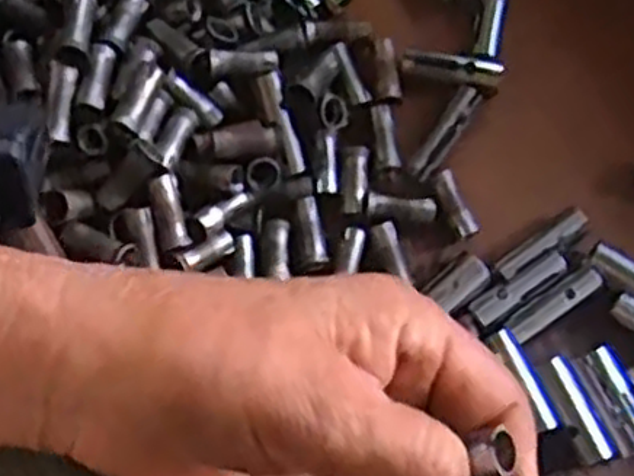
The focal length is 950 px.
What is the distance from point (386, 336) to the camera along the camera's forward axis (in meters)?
0.234

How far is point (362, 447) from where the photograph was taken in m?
0.207

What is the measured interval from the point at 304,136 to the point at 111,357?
14.8 cm

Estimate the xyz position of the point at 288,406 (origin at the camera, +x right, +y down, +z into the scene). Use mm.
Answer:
(-6, 37, 205)

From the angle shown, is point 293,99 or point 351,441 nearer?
point 351,441

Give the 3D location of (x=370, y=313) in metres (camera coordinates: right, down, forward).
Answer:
(0.013, 0.019, 0.235)

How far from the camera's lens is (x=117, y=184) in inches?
12.45

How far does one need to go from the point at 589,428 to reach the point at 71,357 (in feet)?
0.595

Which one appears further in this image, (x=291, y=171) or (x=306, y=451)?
(x=291, y=171)

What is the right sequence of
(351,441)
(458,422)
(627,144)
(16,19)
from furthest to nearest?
1. (627,144)
2. (16,19)
3. (458,422)
4. (351,441)

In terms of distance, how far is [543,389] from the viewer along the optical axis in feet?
1.052

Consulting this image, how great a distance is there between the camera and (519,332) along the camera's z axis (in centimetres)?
32.5

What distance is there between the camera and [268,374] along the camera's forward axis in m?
0.208

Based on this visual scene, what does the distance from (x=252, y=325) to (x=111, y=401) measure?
3.8cm

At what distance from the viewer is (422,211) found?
0.338 meters

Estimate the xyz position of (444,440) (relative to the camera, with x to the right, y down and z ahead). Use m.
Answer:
(0.029, 0.046, 0.215)

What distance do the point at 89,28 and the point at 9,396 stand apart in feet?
0.471

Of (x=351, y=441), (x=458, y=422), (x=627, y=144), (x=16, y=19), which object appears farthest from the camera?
(x=627, y=144)

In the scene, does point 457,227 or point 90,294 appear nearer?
point 90,294

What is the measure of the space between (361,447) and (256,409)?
0.025 m

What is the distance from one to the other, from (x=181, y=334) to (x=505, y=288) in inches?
5.95

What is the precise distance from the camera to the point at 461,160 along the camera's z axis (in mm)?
353

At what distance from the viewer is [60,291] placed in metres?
0.222
